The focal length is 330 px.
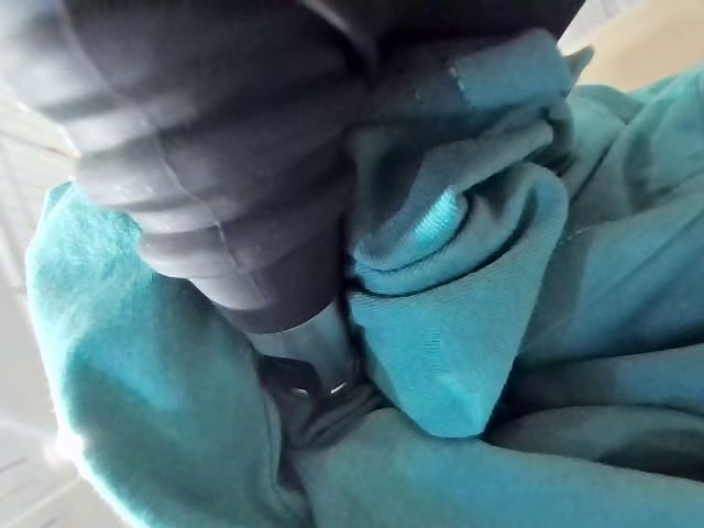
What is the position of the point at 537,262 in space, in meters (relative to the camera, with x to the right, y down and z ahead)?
(0.039, -0.003, 0.067)

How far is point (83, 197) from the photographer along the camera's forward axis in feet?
0.220

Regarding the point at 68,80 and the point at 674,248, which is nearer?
the point at 68,80

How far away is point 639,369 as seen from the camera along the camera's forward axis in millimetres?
72

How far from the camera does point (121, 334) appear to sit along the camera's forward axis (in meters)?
0.064

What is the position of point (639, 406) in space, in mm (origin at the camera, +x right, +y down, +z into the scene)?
(65, 29, 72)

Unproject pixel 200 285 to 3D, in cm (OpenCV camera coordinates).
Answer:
(-2.7, 0.2, 6.4)

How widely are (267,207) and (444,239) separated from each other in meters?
0.034

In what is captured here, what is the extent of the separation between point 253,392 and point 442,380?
0.142 ft

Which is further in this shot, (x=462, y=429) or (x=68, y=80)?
(x=462, y=429)

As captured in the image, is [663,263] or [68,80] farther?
[663,263]

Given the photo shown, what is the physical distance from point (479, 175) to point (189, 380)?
69 millimetres

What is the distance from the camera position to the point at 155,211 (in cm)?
6.0

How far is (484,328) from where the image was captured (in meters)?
0.068

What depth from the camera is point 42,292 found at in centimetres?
6.7

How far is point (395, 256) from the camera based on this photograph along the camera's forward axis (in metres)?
0.064

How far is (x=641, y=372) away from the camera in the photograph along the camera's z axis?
0.234 ft

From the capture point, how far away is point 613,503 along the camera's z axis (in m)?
0.061

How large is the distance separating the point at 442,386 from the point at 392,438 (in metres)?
0.020
